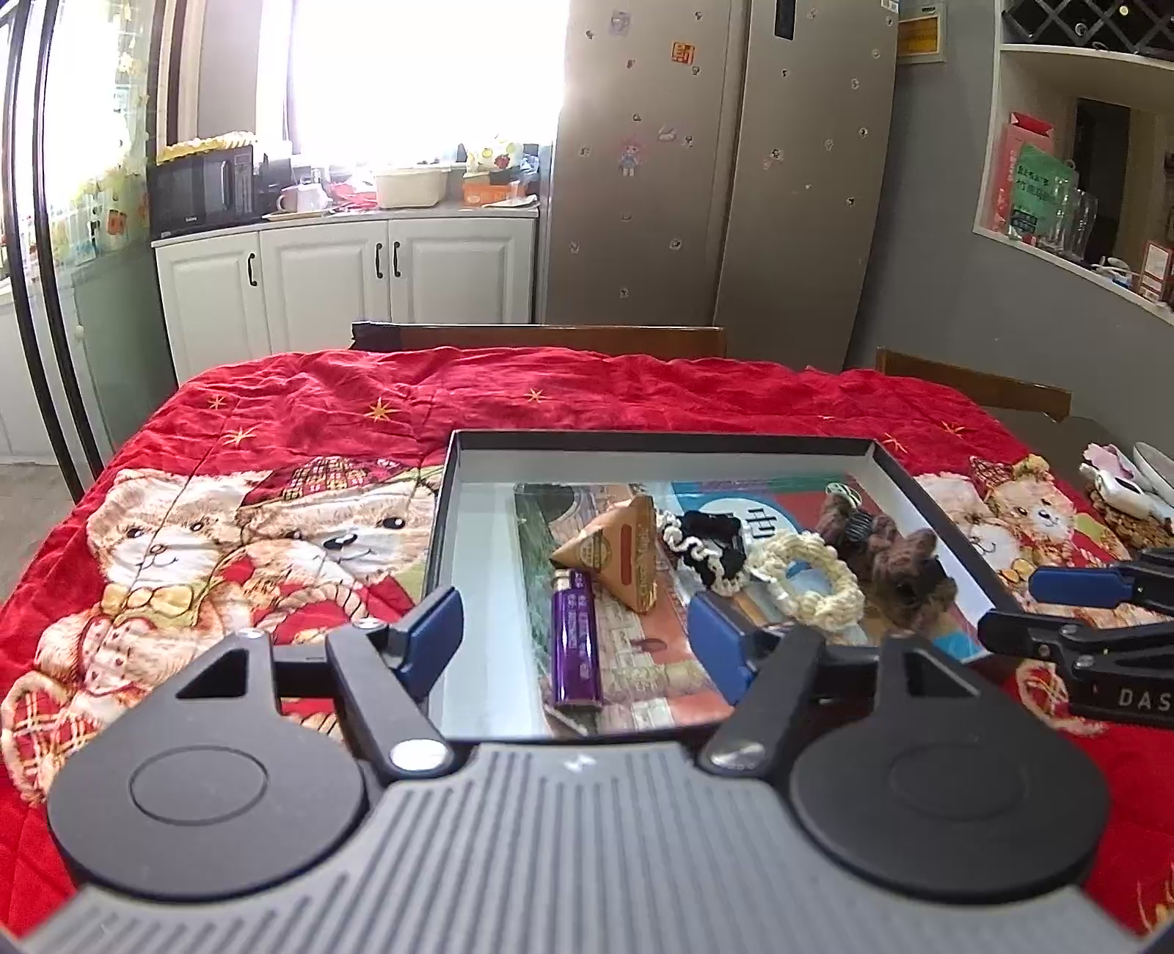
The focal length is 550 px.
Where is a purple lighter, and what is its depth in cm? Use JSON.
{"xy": [577, 687], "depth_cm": 21.6}
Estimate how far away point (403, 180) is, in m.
1.483
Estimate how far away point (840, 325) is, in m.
1.433
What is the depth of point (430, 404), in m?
0.437
